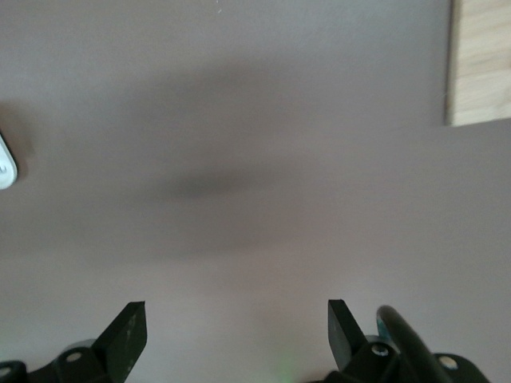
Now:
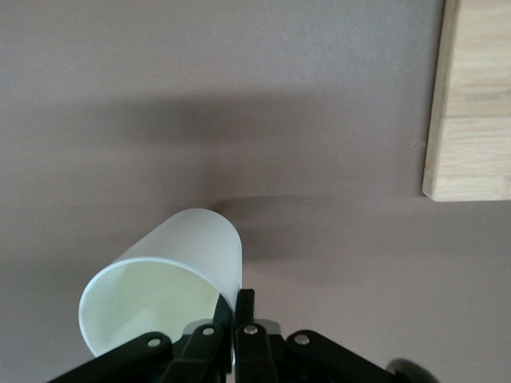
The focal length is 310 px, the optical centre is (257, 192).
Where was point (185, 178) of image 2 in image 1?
[306, 133]
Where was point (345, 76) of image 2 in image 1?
[397, 61]
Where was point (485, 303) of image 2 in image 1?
[491, 185]
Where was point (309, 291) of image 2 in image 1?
[382, 192]
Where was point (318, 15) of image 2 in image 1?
[380, 30]
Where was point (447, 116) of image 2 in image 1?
[459, 76]
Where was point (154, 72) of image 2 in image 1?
[288, 75]
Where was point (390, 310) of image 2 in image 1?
[432, 198]
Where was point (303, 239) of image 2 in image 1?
[377, 160]
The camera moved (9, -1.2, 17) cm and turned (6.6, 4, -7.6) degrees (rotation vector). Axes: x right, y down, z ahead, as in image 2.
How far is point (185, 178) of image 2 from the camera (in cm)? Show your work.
In image 1: (306, 133)
Lens distortion: small
Corrected for the turn = (306, 133) rotated by (-6.6, -4, 7.6) degrees = (288, 175)
Shift in x = 288 - 185 = 103 px
Pixels from centre = 288 - 257 = 31 px
Depth = (focal length * move right - pixels from centre * move ahead) / shift = (310 * 9 - 31 * 17) / 103 = (2790 - 527) / 103 = 2263 / 103 = 22.0 cm
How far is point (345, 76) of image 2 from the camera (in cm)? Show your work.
In image 1: (397, 61)
Lens distortion: small
Corrected for the turn = (397, 61) rotated by (-6.6, -4, 7.6) degrees = (380, 121)
Shift in y = 121 - 76 = 45 px
Pixels from centre = 121 - 192 = -71 px
Depth = (focal length * move down - pixels from centre * move ahead) / shift = (310 * (-1.2) - (-71) * 17) / 45 = (-372 - (-1207)) / 45 = 835 / 45 = 18.6 cm
